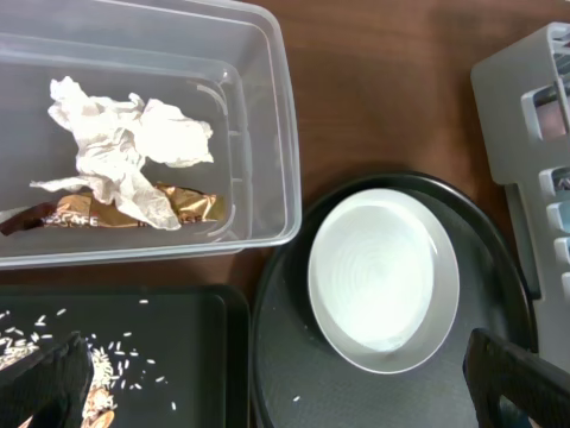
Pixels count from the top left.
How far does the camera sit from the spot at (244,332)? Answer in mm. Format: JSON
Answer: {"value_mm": 338}
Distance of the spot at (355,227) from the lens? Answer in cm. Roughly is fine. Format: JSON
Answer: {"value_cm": 41}
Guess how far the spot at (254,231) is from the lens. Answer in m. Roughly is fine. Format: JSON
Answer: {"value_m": 0.36}
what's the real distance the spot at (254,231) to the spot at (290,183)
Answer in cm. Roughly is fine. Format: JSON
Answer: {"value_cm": 9}
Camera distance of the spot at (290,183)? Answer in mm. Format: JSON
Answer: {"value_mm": 285}
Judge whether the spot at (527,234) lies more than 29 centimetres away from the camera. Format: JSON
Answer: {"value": true}
